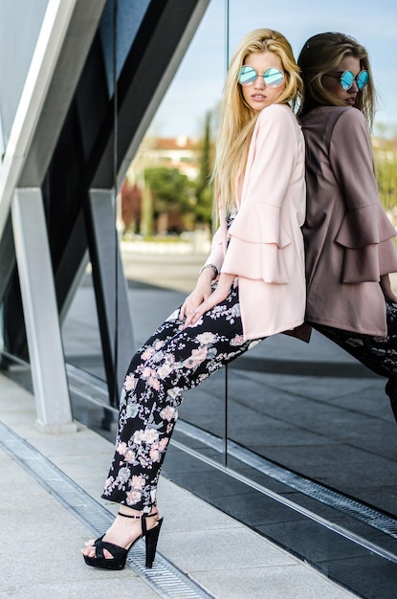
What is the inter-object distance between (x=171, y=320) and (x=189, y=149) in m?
2.19

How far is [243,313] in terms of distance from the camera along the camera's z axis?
356 centimetres

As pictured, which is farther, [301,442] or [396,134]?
[301,442]

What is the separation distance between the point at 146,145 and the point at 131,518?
3.40 metres

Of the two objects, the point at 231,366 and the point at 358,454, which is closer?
the point at 358,454

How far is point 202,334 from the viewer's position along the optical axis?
11.9ft

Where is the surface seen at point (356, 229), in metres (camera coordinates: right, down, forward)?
(0.54, -0.24, 3.60)

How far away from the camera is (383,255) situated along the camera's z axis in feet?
12.3

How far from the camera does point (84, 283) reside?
788cm

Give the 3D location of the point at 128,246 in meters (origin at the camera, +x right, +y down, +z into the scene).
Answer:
(-0.46, -0.35, 6.93)

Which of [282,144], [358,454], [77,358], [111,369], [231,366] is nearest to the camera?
[282,144]

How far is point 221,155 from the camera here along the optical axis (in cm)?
373

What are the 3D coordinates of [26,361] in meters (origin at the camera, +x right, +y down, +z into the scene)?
(-1.52, 0.54, 9.20)

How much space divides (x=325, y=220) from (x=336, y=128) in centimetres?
32

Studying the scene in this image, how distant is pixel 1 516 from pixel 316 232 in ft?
6.41

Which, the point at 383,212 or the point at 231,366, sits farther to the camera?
the point at 231,366

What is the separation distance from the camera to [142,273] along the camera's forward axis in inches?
265

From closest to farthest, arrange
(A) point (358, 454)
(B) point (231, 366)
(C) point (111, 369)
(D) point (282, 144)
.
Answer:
(D) point (282, 144) < (A) point (358, 454) < (B) point (231, 366) < (C) point (111, 369)

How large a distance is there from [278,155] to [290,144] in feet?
0.19

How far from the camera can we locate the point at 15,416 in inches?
274

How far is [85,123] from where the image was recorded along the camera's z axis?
7.20m

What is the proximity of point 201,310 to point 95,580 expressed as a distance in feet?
3.40

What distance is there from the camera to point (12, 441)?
616 cm
